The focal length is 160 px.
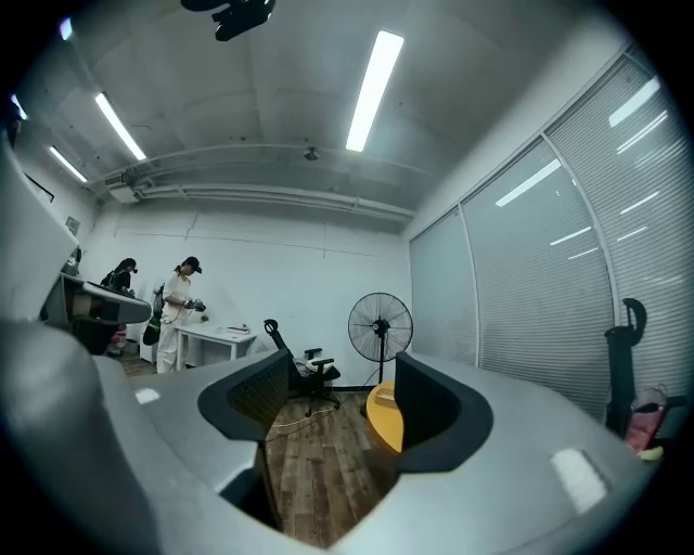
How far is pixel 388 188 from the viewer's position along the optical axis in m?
2.624

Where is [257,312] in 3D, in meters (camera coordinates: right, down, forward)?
(-1.214, 0.506, 2.064)

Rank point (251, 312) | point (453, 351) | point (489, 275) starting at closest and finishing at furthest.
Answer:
point (489, 275), point (453, 351), point (251, 312)

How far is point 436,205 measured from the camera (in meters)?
1.837

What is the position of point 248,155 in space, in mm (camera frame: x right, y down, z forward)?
(-1578, -1948, 2083)

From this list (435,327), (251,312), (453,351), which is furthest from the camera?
(251,312)

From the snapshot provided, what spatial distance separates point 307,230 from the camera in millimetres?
2468

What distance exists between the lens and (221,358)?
5.843 feet

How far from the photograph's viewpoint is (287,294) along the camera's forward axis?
2.201m

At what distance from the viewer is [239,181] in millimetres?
2241

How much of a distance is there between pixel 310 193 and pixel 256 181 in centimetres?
112.4

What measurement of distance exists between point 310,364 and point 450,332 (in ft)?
4.960

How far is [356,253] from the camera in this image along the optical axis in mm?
2530

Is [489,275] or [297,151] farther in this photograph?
[297,151]

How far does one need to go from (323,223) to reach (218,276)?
179.1 cm

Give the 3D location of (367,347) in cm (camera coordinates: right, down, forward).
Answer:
(22.9, 79.8, 173.6)

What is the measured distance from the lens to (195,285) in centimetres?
194.0

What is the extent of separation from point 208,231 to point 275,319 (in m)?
1.808

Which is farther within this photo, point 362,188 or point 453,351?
point 362,188

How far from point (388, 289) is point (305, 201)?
1.781m

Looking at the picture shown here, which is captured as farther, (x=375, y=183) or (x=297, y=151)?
(x=375, y=183)

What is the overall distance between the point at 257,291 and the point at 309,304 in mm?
757

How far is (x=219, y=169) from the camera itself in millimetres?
2171
